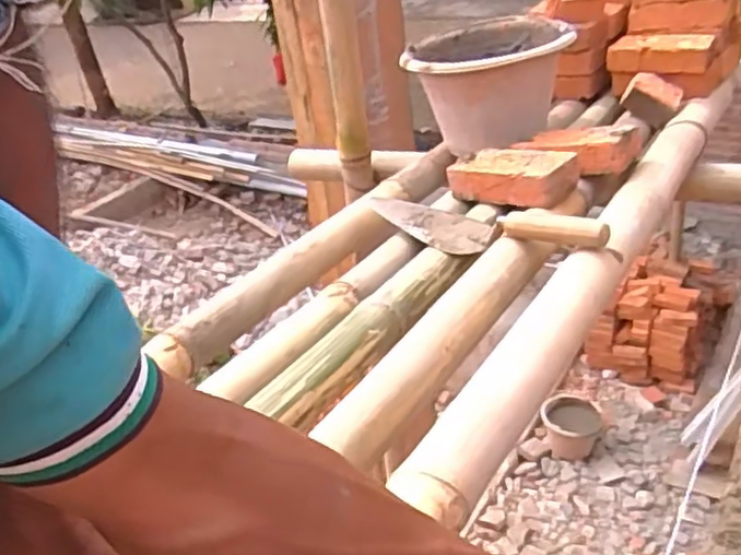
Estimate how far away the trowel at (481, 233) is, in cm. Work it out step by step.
Edge pixels: (374, 211), (610, 234)
Physical span ≈ 28.6 cm
Span in pixels = sqrt((610 - 374)^2 + (234 - 211)^2) = 237 px
Focal length ≈ 720 px
Depth = focal length * physical span / span in pixels = 720 * 28.6 / 237 = 86.9 cm
